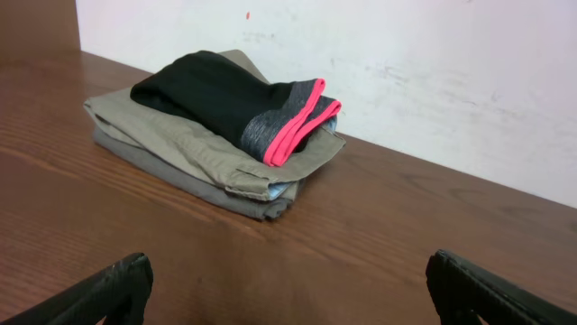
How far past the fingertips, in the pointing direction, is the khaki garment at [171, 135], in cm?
24.6 cm
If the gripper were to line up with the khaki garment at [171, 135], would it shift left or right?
left
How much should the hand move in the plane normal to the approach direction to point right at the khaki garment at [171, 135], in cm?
left 13.7 cm; down 4.8 cm
